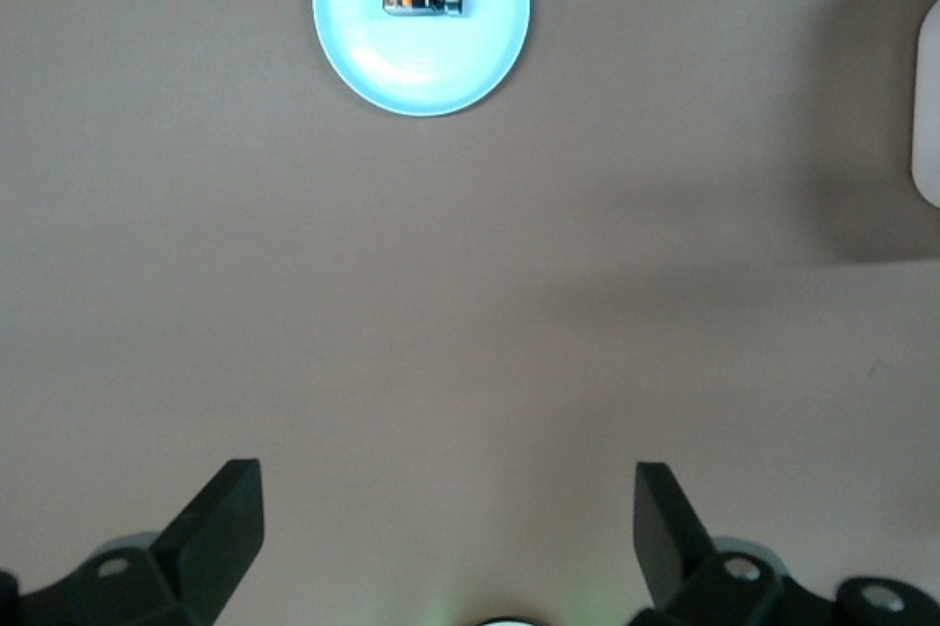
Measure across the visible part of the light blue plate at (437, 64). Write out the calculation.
True size: about 18.5 cm
Edge pixels: (313, 1), (528, 1)
Size in the image = 528 - 313 = 215 px
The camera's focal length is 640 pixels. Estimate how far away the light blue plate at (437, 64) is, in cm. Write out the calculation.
Distance = focal length * true size / size in the image = 640 * 18.5 / 215 = 55.1 cm
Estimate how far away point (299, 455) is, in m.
0.648
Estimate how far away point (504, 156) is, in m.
0.580
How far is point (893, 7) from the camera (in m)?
0.546
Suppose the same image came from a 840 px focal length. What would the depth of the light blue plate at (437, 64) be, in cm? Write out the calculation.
Distance = focal length * true size / size in the image = 840 * 18.5 / 215 = 72.3 cm
